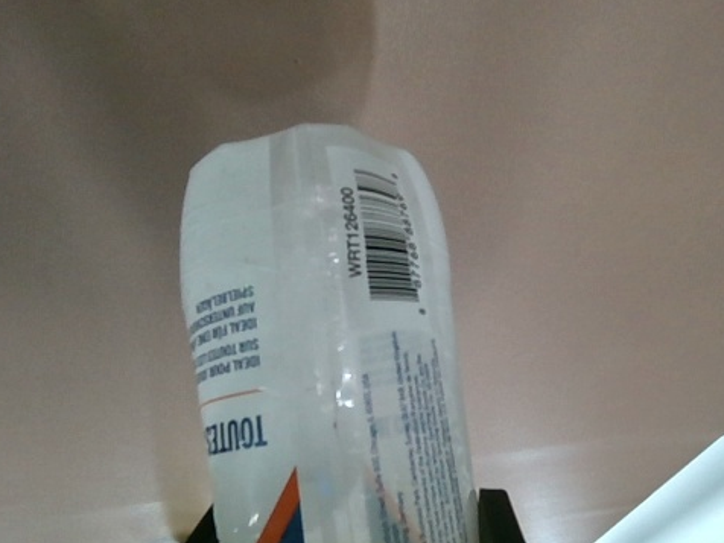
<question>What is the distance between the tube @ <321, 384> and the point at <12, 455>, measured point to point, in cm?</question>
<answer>33.1 centimetres</answer>
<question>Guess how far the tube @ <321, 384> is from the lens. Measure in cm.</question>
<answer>11.2 centimetres</answer>
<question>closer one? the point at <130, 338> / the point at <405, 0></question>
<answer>the point at <405, 0></answer>
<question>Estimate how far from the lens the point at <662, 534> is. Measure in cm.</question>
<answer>91.5 centimetres</answer>
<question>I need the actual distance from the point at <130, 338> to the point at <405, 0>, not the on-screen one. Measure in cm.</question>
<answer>20.3 centimetres</answer>
